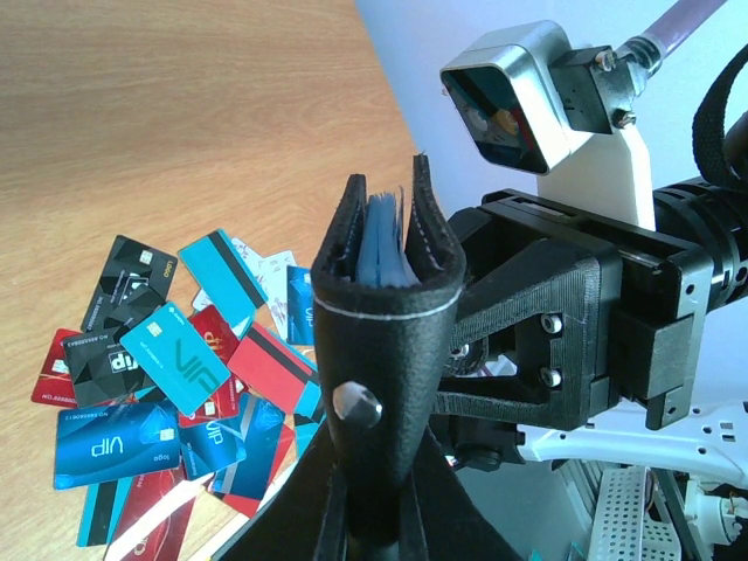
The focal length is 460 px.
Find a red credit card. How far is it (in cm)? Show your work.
Position in the image: (53, 390)
Opposite edges: (54, 404), (56, 332)
Span in the image = √((56 - 54)² + (404 - 332)²) = 72 px
Physical span ≈ 5.1 cm
Depth = focal length · physical span / span in the image = 460 · 5.1 / 72 = 32.6 cm
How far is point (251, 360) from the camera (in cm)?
43.5
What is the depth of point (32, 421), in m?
0.311
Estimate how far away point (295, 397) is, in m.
0.461
